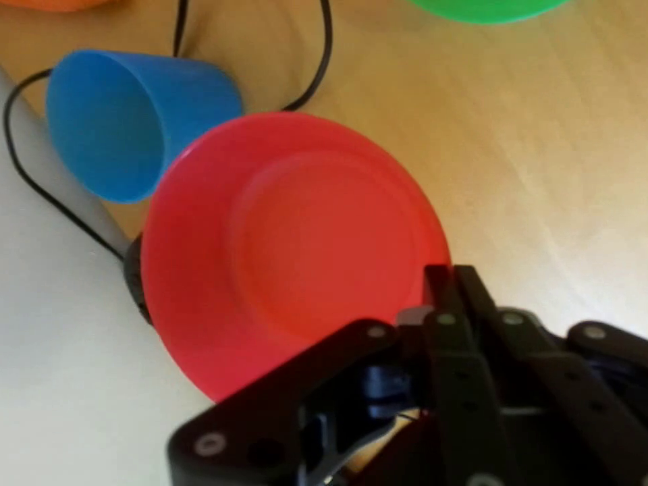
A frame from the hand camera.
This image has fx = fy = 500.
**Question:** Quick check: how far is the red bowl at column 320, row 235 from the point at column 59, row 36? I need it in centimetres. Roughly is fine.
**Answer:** about 27 cm

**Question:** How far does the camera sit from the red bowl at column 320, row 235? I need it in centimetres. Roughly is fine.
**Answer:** about 21 cm

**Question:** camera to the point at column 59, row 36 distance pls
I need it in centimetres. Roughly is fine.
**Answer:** about 35 cm

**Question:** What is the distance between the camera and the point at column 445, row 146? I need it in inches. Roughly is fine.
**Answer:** about 11 in

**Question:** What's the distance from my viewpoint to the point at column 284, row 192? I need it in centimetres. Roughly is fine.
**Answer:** about 20 cm

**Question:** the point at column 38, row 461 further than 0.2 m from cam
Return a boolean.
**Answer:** true

